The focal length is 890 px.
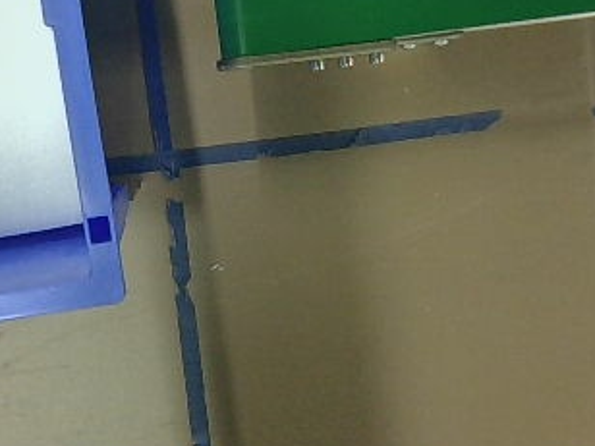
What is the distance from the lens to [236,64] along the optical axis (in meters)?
0.41

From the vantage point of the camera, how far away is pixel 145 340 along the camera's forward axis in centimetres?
48.0

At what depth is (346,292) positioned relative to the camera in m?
0.49

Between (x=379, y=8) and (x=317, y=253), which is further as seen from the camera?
(x=317, y=253)

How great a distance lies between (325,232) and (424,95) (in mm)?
90

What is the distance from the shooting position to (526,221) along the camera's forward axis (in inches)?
19.68

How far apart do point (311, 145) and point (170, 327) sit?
12.3 centimetres

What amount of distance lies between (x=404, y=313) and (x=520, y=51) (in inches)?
6.07

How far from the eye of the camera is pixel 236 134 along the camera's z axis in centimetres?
47.2

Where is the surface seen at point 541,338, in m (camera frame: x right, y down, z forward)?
(0.133, 0.063, 0.510)

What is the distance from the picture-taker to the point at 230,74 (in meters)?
0.47

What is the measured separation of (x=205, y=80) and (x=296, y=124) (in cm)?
5.4

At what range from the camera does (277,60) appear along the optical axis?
41.0cm

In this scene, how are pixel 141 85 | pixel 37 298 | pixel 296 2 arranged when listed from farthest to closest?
pixel 141 85 > pixel 296 2 > pixel 37 298

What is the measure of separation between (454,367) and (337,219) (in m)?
0.10

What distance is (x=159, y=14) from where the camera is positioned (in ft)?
1.50

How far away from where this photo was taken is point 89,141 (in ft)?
1.14

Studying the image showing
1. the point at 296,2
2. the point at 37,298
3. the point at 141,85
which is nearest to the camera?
the point at 37,298

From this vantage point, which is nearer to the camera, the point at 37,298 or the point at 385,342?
the point at 37,298

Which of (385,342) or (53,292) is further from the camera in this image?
(385,342)

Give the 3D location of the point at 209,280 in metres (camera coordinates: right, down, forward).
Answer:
(-0.047, 0.031, 0.481)

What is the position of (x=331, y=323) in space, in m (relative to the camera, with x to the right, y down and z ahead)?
(0.018, 0.054, 0.493)

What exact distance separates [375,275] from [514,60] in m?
0.14
